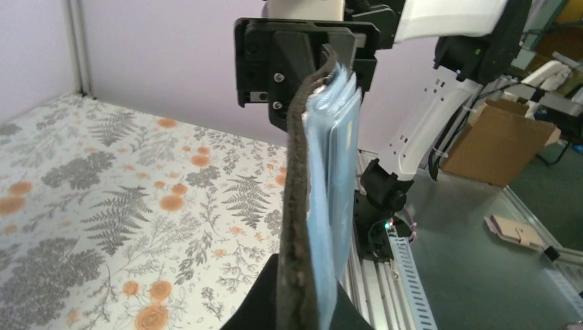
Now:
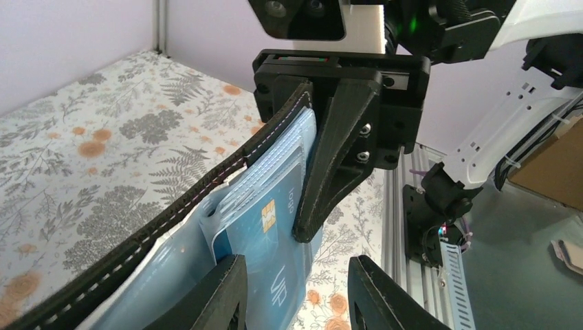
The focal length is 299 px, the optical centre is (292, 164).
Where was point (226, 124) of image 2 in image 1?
[164, 158]
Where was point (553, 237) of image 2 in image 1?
[485, 214]
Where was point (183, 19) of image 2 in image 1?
[105, 59]
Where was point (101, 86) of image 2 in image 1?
[16, 137]
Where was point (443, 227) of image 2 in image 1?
[390, 223]
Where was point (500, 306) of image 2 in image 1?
[449, 286]
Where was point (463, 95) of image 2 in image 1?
[386, 100]
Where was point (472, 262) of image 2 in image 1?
[420, 251]
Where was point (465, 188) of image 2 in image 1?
[399, 178]
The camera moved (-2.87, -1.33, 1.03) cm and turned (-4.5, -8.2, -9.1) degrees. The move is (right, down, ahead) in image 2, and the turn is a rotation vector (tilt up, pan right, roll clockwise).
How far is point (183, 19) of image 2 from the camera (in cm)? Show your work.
Same point in image 1: (105, 59)
Lens distortion: small
Without the rotation = (105, 59) rotated by (4.5, 8.2, 9.1) degrees = (174, 16)
Disparity in x = 174 - 183 = -9 px, too small to triangulate
Estimated depth ≈ 79.7 cm
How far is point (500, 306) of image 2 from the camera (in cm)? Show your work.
Same point in image 1: (449, 286)
Lens distortion: small
Without the rotation = (449, 286) rotated by (4.5, 8.2, 9.1) degrees = (480, 296)
Disparity in x = 480 - 500 = -20 px
Pixels from centre = 480 - 292 = 188 px
Depth = (focal length × move right - pixels from centre × move ahead) / disparity = (299 × (-2.87) - 188 × 1.03) / (-20) = (-858.13 - 193.64) / (-20) = -1051.77 / (-20) = 52.6 cm
